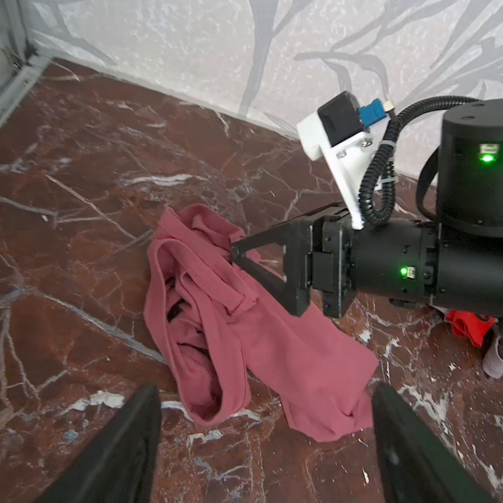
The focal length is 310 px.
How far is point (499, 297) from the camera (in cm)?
18.8
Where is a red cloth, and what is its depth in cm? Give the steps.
Pixel: (233, 331)
Endpoints: (149, 260), (338, 438)
Apparent size = √((338 - 149)² + (438 - 260)²) = 260 px
Physical size ≈ 27.9 cm
Distance from the camera = focal length × physical size / apparent size = 310 × 27.9 / 260 = 33.3 cm
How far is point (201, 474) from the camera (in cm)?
30.8
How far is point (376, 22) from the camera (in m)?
0.515
